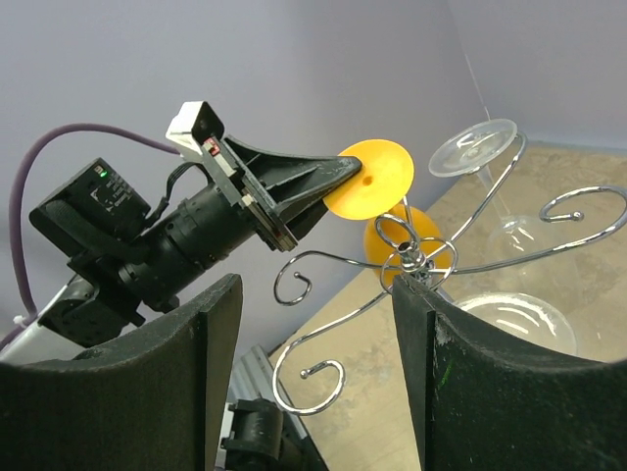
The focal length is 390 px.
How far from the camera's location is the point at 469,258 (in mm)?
681

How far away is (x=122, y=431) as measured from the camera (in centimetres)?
6.2

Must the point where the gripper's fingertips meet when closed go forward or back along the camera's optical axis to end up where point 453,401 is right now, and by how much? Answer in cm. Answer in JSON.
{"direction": "back", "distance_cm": 6.7}

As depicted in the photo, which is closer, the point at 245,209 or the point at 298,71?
the point at 245,209

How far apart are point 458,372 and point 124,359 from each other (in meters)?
0.065

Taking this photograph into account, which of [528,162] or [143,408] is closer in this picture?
[143,408]

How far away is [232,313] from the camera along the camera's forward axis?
131 mm

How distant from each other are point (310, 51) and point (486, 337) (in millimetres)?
701

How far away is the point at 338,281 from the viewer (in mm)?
846

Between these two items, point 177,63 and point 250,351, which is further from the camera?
point 250,351

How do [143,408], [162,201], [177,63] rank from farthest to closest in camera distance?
1. [177,63]
2. [162,201]
3. [143,408]

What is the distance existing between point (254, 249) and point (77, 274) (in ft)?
1.414

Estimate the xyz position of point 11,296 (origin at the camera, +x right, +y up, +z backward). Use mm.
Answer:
(-517, -94, -635)

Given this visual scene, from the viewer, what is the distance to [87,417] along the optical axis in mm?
55

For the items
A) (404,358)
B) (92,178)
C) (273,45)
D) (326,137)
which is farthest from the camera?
(326,137)

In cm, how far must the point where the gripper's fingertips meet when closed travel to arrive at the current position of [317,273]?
67.6

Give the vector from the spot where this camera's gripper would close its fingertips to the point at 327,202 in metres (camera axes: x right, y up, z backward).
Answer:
(0.007, 0.046, -0.154)

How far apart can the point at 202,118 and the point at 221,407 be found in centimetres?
29.1

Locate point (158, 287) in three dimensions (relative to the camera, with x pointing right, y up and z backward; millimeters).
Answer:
(-130, -38, -309)

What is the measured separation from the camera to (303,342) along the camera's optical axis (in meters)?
0.760

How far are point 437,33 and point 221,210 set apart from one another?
27.22 inches

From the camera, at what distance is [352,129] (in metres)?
0.763

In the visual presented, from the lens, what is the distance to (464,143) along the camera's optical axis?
1.007 feet

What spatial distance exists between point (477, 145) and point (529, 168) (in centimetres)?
56.1

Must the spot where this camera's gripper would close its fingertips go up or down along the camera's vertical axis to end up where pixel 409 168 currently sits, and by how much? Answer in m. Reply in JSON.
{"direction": "up", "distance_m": 0.070}

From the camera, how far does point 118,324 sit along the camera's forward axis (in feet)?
1.053

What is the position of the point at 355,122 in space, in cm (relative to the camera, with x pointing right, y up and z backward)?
(7.0, 23.4, -76.2)
